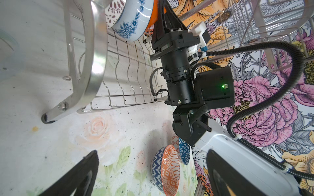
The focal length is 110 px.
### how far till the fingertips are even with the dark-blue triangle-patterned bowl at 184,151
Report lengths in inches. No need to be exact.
10

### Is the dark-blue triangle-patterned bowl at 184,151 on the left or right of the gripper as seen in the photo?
right

